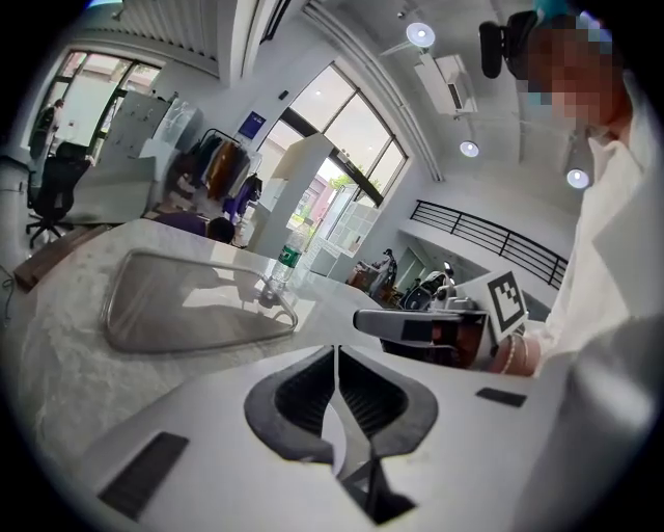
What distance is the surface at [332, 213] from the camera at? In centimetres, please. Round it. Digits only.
415
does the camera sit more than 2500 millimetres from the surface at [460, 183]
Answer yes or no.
yes
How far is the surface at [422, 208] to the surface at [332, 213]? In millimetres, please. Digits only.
3161
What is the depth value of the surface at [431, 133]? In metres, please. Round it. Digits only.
3.58
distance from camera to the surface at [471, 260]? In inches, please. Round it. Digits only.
129
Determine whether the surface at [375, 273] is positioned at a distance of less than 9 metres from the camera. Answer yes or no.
yes
